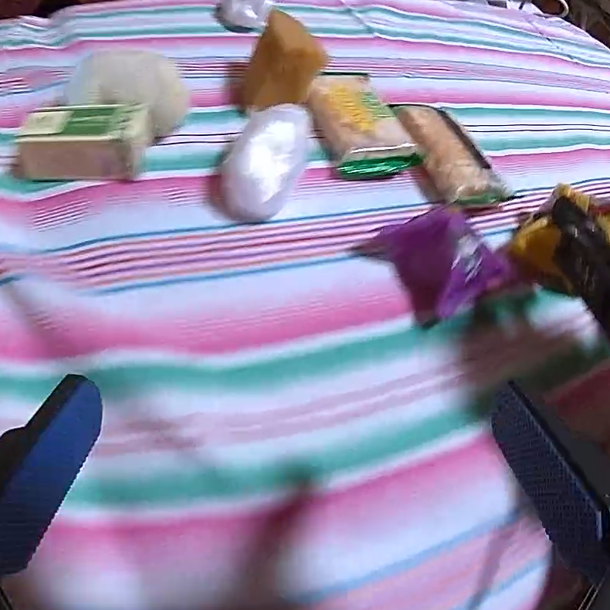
What does the purple packet near (x=445, y=266) measure across? (Unit: metres) Round it. Leave out the unit. -> 0.05
